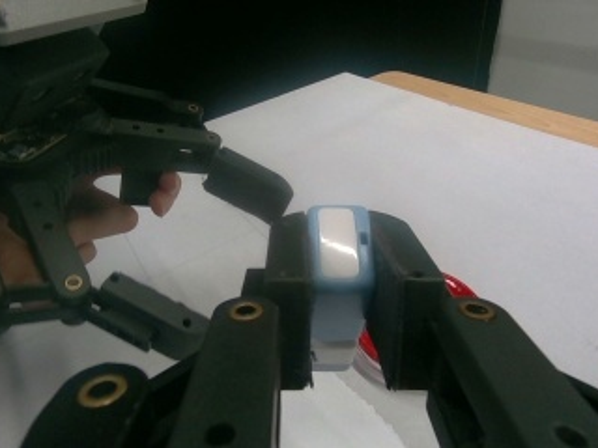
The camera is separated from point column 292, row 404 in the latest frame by 21.2 cm.
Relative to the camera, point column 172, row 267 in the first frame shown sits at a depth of 31.1 cm.
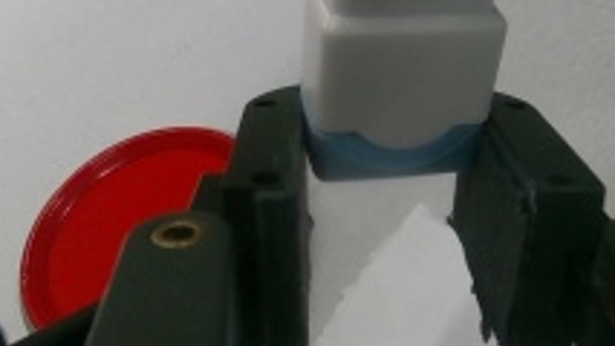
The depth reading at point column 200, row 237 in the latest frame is 7.8 cm.
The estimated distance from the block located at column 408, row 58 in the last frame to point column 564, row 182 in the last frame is 3.0 cm.
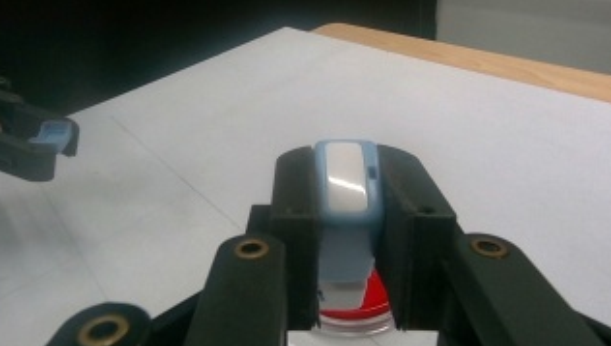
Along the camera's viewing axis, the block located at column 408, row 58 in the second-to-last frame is 9.5 cm out.
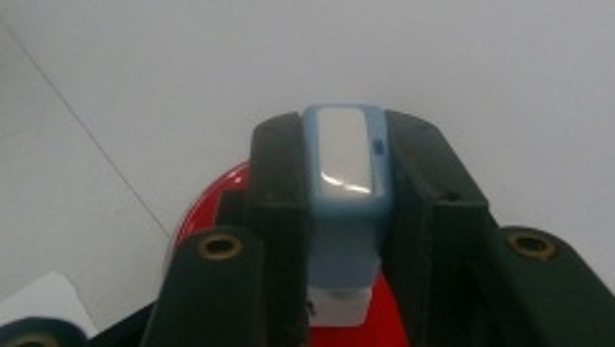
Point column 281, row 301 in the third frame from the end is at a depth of 8.5 cm.
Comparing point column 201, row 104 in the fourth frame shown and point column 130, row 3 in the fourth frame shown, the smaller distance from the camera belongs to point column 201, row 104 in the fourth frame shown.
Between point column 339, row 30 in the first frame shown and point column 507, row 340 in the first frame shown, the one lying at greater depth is point column 339, row 30 in the first frame shown.
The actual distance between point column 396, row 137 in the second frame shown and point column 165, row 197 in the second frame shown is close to 9.8 cm.
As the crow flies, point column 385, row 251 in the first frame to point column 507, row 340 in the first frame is 2.9 cm.
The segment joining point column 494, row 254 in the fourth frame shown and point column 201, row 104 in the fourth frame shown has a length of 15.0 cm.
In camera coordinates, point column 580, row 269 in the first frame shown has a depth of 25.9 cm.
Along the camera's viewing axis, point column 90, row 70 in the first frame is 13.9 cm out.
